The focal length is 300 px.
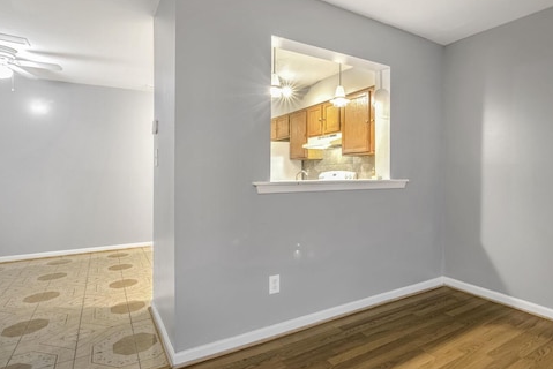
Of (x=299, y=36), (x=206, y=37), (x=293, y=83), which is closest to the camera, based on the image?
(x=206, y=37)

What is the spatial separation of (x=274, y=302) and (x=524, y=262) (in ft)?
7.72

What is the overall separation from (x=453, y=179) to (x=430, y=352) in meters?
1.90

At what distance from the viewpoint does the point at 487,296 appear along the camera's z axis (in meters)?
3.03

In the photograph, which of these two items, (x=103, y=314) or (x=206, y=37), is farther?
(x=103, y=314)

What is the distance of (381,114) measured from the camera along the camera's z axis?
3.01 meters

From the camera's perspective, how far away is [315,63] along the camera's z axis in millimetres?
3904

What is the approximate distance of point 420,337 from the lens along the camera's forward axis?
7.69 feet

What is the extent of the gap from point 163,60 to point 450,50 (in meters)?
3.06

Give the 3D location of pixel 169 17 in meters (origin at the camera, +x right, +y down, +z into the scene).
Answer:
(-0.77, -1.20, 2.12)

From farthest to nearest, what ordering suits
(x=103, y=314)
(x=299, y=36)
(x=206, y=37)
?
(x=103, y=314) > (x=299, y=36) > (x=206, y=37)

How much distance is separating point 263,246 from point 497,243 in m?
2.38

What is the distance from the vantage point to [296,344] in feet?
7.44

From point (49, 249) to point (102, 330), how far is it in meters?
3.07

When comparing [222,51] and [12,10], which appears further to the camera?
[12,10]

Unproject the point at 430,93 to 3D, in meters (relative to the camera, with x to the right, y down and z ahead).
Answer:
(1.72, -1.02, 3.23)

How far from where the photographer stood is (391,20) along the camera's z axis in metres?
2.78

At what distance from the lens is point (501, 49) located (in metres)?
2.80

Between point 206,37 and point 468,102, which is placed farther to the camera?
point 468,102

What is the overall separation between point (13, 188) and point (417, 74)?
223 inches

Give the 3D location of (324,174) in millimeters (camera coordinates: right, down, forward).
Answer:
(657, -144, 4007)

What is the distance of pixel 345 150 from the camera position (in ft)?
11.8

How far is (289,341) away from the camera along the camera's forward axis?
7.54 feet
